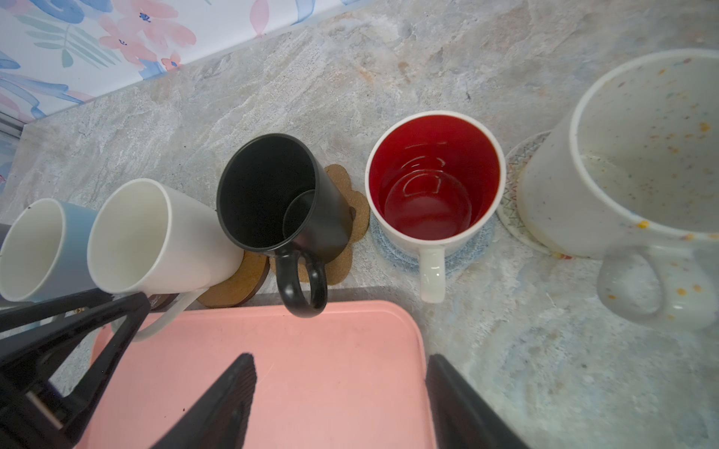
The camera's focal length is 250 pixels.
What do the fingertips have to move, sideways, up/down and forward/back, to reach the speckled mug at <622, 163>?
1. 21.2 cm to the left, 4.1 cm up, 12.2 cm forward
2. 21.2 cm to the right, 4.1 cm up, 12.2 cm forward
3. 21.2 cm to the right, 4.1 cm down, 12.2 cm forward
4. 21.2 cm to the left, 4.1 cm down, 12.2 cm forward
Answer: 2. 21.2 cm to the right, 4.1 cm up, 12.2 cm forward
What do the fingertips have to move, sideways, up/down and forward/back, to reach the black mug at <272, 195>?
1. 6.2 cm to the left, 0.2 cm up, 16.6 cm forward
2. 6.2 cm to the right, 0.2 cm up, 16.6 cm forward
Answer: 1. 6.2 cm to the left, 0.2 cm up, 16.6 cm forward
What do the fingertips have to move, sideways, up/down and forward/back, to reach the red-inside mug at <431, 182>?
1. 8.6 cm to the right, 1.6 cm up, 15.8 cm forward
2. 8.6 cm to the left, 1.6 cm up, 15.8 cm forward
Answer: 1. 8.6 cm to the right, 1.6 cm up, 15.8 cm forward
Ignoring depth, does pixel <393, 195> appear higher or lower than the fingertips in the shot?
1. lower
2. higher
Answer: 2. higher
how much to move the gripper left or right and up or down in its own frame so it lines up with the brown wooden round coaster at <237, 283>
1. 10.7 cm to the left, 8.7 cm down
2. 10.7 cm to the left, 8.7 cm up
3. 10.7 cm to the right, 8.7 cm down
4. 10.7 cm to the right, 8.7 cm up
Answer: 1. 10.7 cm to the left, 8.7 cm down
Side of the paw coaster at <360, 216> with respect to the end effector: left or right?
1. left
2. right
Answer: 2. right
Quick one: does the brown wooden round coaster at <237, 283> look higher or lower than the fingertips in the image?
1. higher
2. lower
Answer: 1. higher
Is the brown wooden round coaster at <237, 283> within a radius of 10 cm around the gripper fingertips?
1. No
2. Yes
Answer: 1. No
